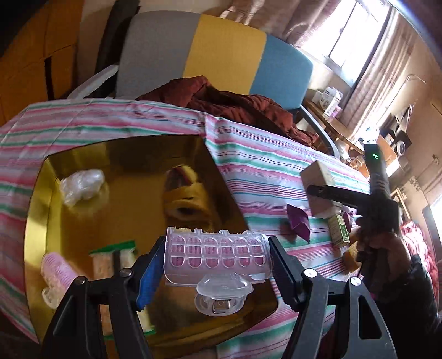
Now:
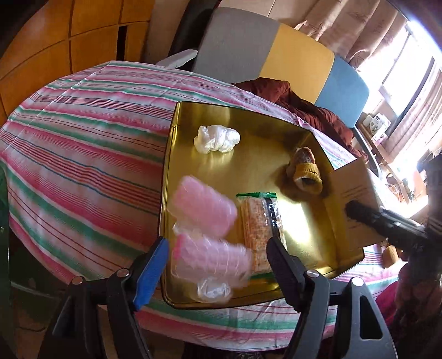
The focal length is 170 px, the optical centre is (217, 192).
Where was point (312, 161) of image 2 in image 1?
[188, 183]
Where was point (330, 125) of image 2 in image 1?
[261, 113]
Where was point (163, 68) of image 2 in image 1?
[68, 102]
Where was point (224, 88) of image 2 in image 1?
[119, 108]
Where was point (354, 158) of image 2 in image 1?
[294, 144]
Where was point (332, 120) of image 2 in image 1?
[263, 106]
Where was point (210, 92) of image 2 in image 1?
[100, 119]
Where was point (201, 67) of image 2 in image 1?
[122, 81]
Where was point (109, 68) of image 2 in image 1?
[27, 115]
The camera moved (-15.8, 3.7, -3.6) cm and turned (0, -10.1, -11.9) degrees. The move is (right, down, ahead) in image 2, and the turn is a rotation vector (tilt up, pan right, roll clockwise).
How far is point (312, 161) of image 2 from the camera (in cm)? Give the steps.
Match in image 1: (188, 183)
Lens distortion: too large to triangulate
Estimated depth ~ 25.1 cm
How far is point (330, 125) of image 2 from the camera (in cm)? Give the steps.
Match in image 1: (261, 113)
Lens distortion: too large to triangulate
Estimated depth ~ 52.2 cm
